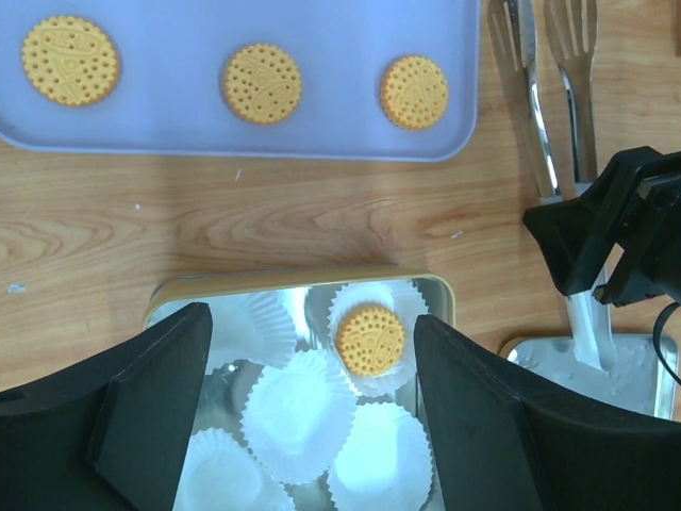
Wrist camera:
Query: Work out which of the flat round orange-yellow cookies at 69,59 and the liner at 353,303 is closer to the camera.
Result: The flat round orange-yellow cookies
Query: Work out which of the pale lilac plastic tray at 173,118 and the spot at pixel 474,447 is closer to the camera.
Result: The spot at pixel 474,447
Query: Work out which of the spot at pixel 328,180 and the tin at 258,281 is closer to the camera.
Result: The tin at 258,281
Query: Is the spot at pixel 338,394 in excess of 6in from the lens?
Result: Yes
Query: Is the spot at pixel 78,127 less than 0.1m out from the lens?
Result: No
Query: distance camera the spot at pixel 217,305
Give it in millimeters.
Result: Approx. 258mm
